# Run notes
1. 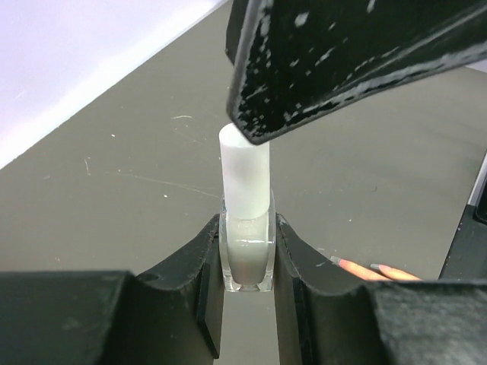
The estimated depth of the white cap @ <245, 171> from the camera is 9.2 centimeters.
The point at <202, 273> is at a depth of 8.1 centimeters.
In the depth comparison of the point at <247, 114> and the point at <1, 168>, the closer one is the point at <247, 114>.
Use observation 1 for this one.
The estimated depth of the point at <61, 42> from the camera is 56.0 centimeters.
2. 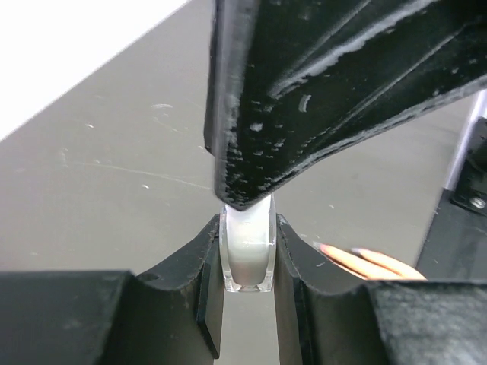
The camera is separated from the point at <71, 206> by 46.8 centimeters.
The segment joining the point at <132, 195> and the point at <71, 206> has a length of 9.7 centimeters.
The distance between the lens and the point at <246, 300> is 38.5 centimeters.
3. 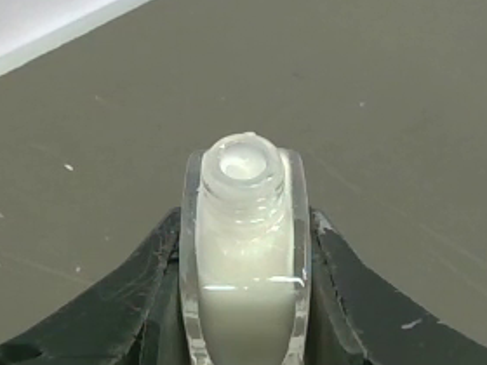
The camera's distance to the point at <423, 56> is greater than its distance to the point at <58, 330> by 55.5 centimeters.
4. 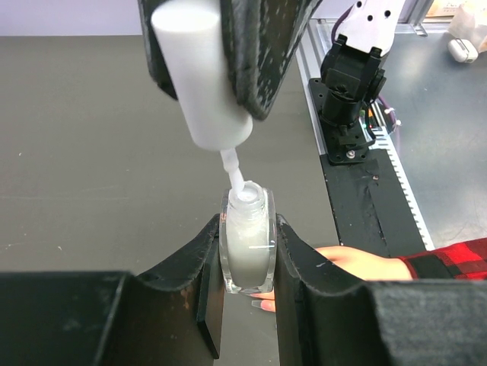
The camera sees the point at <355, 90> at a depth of 40.6 centimeters.
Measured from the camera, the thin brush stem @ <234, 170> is 9.1 centimeters away.
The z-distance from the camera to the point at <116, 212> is 41.7 centimeters.
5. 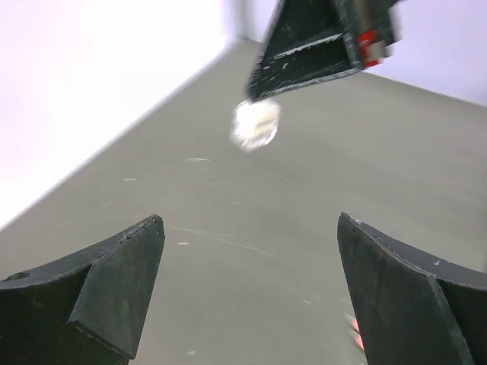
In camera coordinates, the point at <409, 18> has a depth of 61.3 centimeters.
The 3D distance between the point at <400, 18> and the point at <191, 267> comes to 65.1 centimeters.
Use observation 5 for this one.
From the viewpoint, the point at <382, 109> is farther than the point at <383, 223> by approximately 16.3 centimeters.
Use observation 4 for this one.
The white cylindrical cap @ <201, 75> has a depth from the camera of 5.7 centimeters.
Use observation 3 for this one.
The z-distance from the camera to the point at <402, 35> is 65.8 centimeters.
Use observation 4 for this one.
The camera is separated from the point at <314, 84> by 55.8 centimeters.
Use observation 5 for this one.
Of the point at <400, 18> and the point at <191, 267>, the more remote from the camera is the point at <400, 18>.
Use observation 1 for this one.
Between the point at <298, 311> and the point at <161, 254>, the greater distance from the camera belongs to the point at <161, 254>.
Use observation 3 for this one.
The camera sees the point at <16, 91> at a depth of 55.9 centimeters.
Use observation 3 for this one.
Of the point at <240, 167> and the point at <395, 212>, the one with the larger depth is the point at <395, 212>.
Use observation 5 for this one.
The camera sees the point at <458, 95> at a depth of 65.3 centimeters.
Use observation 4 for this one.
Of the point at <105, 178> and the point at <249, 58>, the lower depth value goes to the point at <249, 58>.
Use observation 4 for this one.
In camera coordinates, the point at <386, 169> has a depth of 46.6 centimeters.
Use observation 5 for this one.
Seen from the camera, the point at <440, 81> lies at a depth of 65.9 centimeters.
